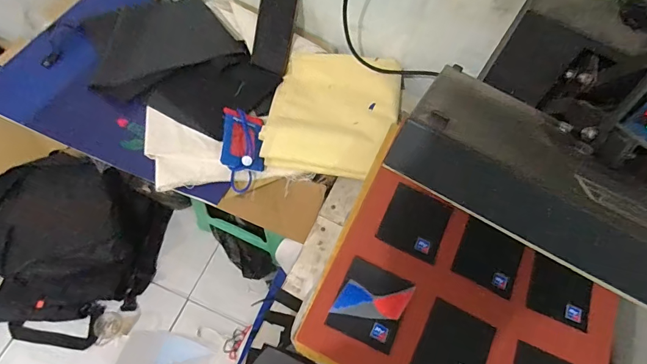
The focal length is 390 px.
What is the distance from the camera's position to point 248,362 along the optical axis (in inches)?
23.41

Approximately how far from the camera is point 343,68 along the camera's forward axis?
2.693ft

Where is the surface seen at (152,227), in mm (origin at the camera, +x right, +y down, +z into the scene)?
(-560, 152, 1295)

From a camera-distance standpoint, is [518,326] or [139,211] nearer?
[518,326]

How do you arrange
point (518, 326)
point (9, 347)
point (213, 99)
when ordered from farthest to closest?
1. point (9, 347)
2. point (213, 99)
3. point (518, 326)

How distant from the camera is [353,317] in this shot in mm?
500

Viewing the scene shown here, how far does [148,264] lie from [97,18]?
0.738 m

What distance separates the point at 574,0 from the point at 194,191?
639 millimetres

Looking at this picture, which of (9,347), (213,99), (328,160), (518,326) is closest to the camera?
(518,326)

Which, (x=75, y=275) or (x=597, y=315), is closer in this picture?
(x=597, y=315)

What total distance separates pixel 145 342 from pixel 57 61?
68.9 centimetres

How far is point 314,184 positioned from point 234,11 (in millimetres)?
409

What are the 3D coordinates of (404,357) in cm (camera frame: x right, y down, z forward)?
(10.4, 22.5, 49.0)

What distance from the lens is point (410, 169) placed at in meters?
0.255

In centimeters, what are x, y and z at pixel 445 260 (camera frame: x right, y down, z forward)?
(17.1, 11.1, 54.4)

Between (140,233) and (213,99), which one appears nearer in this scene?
(213,99)

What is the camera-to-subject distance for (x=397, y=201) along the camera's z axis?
1.899 feet

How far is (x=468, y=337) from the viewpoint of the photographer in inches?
19.88

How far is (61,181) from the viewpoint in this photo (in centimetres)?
122.6

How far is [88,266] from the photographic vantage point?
1.181 meters

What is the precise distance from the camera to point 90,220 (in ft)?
3.975

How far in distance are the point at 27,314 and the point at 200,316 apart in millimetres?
489

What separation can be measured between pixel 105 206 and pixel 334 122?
2.825 ft
